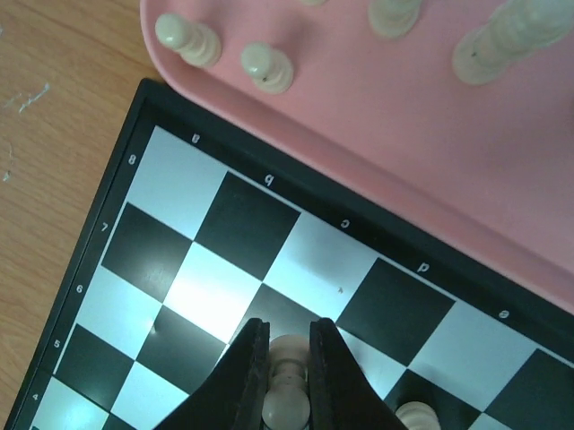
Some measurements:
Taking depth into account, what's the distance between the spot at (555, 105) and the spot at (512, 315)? approximately 0.074 meters
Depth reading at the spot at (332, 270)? approximately 0.130 meters
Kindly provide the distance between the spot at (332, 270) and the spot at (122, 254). approximately 0.086 meters
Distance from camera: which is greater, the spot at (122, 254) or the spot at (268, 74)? the spot at (122, 254)
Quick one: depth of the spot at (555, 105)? approximately 0.119 meters
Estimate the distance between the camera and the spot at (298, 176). approximately 0.127 meters
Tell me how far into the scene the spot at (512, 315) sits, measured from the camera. approximately 0.121 meters
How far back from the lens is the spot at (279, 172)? approximately 0.127 meters
